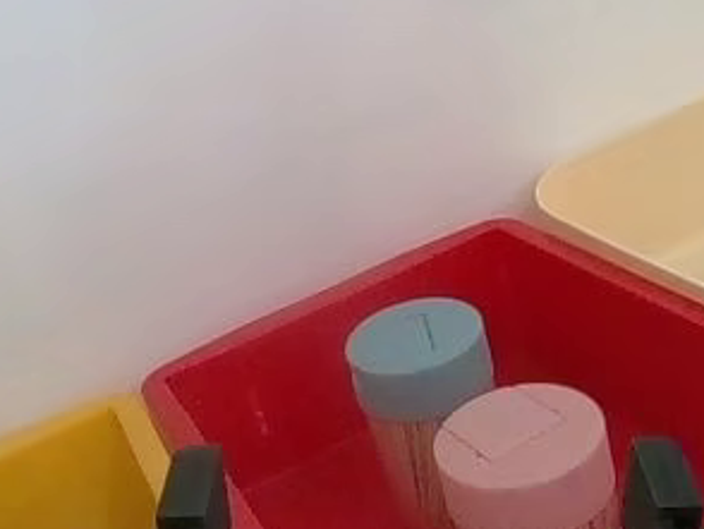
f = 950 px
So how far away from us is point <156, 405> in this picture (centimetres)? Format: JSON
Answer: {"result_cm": 38.3}
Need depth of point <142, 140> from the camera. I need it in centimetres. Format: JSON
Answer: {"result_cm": 39.3}
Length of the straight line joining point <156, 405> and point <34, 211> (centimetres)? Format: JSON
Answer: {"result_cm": 8.9}
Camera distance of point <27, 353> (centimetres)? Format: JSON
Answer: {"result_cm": 39.0}
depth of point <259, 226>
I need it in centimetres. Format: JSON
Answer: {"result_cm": 42.4}
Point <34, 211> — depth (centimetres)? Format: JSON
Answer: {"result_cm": 38.0}
